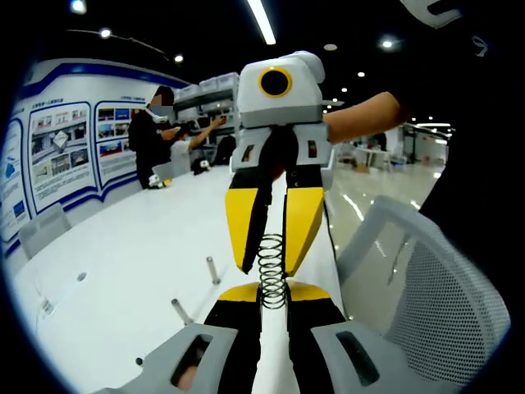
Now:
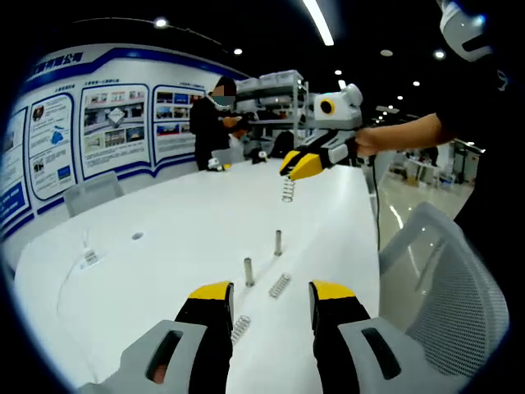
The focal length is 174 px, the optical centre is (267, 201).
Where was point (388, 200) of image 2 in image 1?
[341, 190]
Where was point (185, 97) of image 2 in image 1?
[126, 112]
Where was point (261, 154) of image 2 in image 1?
[202, 164]
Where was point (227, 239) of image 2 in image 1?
[164, 269]
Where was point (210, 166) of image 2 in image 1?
[151, 184]
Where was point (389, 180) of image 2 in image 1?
[339, 171]
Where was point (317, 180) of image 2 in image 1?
hidden
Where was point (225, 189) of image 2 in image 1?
[164, 208]
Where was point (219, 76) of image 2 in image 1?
[157, 86]
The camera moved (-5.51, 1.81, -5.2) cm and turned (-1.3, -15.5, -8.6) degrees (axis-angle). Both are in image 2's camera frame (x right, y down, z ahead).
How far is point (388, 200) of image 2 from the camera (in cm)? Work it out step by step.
Same point in image 1: (341, 190)
Lens distortion: too large to triangulate
Estimated depth ≈ 255.9 cm
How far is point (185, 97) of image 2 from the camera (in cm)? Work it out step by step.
Same point in image 1: (126, 112)
Lens distortion: too large to triangulate
Estimated depth ≈ 207.0 cm
